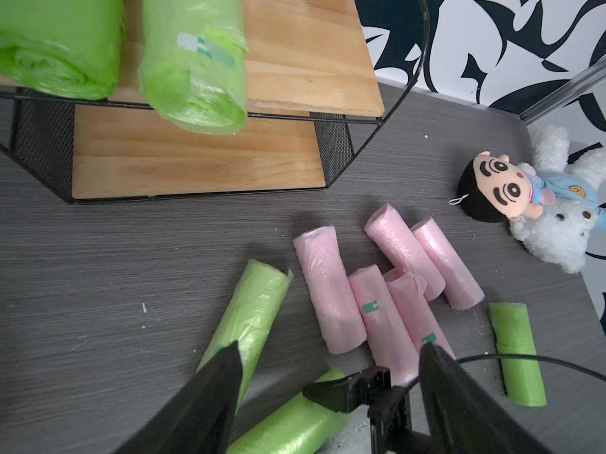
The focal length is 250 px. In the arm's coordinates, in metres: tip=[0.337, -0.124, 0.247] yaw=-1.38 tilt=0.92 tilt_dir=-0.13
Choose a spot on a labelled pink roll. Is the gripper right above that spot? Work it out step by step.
Labelled pink roll: at (315, 244)
Going straight down, the gripper lands at: (255, 342)
Error right in the picture ≈ 0.060 m
Error up in the picture ≈ 0.099 m
Picture right, in the arm's axes = (cos(yaw), sin(yaw)) = (cos(-1.38), sin(-1.38)) = (0.190, -0.982)
Picture up, in the arm's axes = (-sin(yaw), cos(yaw)) = (0.982, 0.190)
Move = error right * picture right + error up * picture up = 0.060 * (0.190, -0.982) + 0.099 * (0.982, 0.190) = (0.109, -0.040) m
Target = tip + move = (0.337, -0.124) + (0.109, -0.040) = (0.446, -0.164) m
Length of the move = sqrt(0.109^2 + (-0.040)^2) = 0.116 m
Lined up (within 0.02 m)? 0.116 >= 0.02, so no
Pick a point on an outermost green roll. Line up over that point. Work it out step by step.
Outermost green roll: at (191, 73)
Going straight down, the gripper lands at: (255, 342)
Error right in the picture ≈ -0.069 m
Error up in the picture ≈ 0.132 m
Picture right, in the arm's axes = (cos(yaw), sin(yaw)) = (cos(-1.38), sin(-1.38)) = (0.190, -0.982)
Picture up, in the arm's axes = (-sin(yaw), cos(yaw)) = (0.982, 0.190)
Move = error right * picture right + error up * picture up = -0.069 * (0.190, -0.982) + 0.132 * (0.982, 0.190) = (0.117, 0.093) m
Target = tip + move = (0.337, -0.124) + (0.117, 0.093) = (0.454, -0.031) m
Length of the move = sqrt(0.117^2 + 0.093^2) = 0.149 m
Lined up before moving (within 0.02 m)? 0.149 >= 0.02, so no
